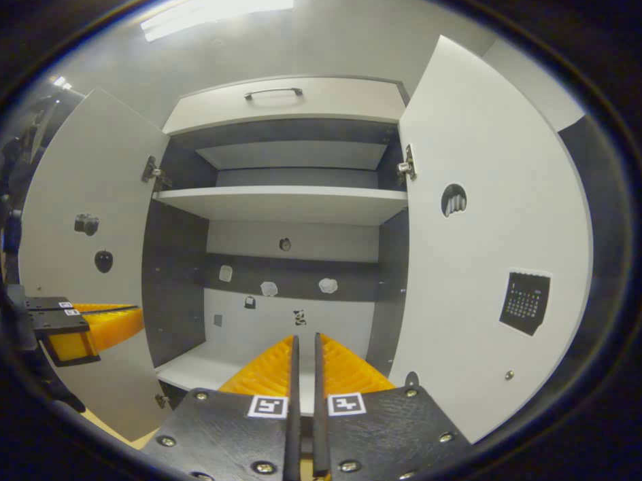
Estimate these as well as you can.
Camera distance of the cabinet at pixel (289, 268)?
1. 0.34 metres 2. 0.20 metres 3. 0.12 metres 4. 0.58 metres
4. 0.58 metres

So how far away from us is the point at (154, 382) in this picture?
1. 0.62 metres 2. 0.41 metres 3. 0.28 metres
3. 0.28 metres

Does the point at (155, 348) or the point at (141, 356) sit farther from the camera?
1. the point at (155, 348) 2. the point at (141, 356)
1. the point at (155, 348)

